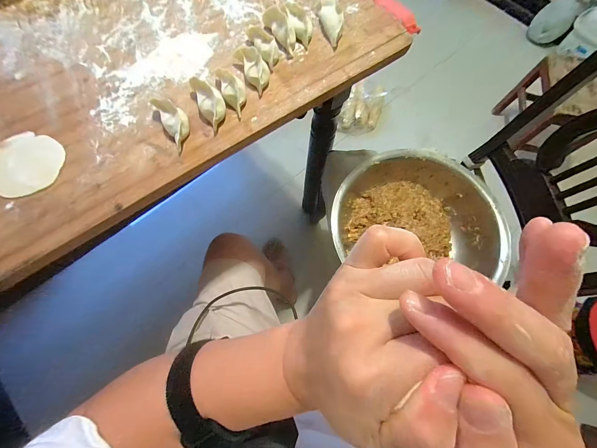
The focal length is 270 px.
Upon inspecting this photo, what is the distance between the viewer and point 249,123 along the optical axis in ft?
1.06

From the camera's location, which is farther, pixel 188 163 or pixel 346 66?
pixel 346 66

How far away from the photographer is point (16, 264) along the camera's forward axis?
25.5 cm

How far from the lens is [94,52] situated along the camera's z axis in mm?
349

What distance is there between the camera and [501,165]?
64.4 centimetres

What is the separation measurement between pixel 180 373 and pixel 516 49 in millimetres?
2185

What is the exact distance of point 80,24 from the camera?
14.25 inches

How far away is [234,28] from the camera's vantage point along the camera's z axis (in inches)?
14.76

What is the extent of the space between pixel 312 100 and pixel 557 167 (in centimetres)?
54.9

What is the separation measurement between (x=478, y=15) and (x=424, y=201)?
166.8 centimetres

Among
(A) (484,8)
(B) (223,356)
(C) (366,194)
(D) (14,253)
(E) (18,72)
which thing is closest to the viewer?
(B) (223,356)

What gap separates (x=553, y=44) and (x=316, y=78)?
1.89 m

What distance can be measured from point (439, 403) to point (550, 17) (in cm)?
211.2

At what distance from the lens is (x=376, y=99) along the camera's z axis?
1.19 metres

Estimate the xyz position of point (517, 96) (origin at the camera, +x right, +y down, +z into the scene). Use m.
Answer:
(0.976, -0.570, 1.205)

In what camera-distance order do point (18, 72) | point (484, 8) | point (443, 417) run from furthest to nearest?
point (484, 8) > point (18, 72) > point (443, 417)

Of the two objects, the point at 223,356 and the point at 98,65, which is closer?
the point at 223,356

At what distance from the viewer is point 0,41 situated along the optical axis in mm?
347

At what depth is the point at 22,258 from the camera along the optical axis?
257 mm

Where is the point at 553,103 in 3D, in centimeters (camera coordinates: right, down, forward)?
(50.6, -24.0, 53.7)

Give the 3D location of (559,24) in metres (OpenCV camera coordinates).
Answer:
(1.323, -1.013, 1.371)

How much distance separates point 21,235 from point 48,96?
0.576ft
